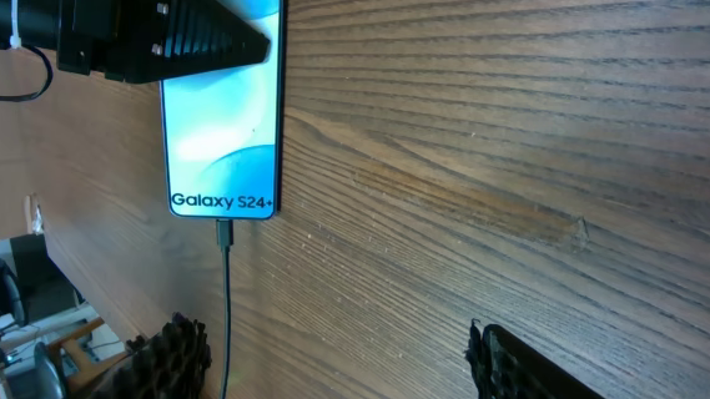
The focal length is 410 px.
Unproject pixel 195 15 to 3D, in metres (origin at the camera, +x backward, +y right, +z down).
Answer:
(-0.214, -0.086, -0.099)

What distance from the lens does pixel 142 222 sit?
463 millimetres

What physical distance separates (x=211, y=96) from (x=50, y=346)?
1.85 meters

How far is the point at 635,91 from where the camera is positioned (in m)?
0.15

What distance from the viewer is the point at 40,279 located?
3.00 m

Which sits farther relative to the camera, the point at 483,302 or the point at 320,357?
the point at 320,357

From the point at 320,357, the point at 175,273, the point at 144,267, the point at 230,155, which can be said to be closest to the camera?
the point at 230,155

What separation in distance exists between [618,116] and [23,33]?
269 millimetres

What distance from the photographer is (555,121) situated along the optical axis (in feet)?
0.56

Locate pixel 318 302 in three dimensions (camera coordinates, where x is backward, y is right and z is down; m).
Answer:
(-0.296, -0.026, 0.075)

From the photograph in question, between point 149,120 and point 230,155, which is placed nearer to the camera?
point 230,155

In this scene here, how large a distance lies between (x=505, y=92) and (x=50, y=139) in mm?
698

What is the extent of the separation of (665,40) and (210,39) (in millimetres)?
210

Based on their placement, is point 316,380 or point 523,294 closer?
point 523,294

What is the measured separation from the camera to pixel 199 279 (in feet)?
1.33

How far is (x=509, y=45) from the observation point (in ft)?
0.58

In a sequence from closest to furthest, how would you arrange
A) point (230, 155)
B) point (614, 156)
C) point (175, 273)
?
point (614, 156)
point (230, 155)
point (175, 273)

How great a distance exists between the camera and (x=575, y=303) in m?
0.18

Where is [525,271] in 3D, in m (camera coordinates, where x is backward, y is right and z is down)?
(-0.195, 0.081, 0.034)

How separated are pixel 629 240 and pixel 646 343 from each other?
1.76 inches

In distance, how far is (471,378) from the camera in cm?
22.8

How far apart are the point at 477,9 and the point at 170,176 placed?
8.45 inches

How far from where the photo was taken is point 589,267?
177 mm
